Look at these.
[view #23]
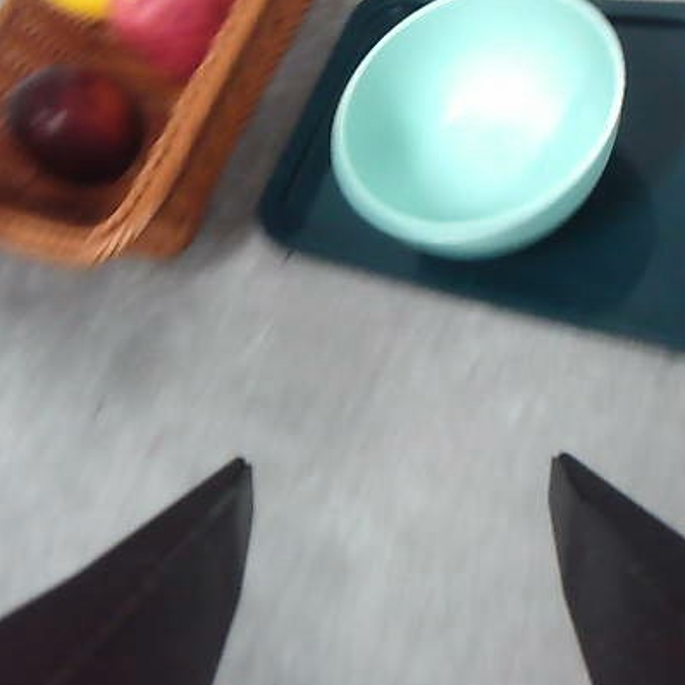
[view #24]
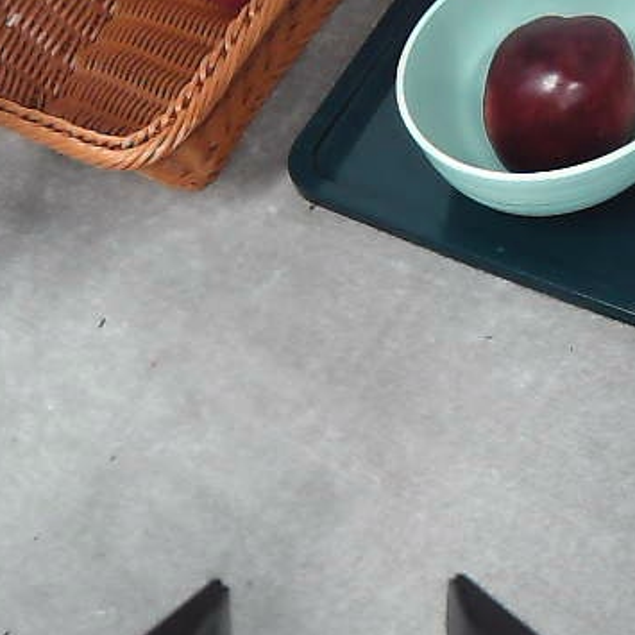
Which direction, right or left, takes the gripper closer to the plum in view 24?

right

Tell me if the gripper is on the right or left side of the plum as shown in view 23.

right

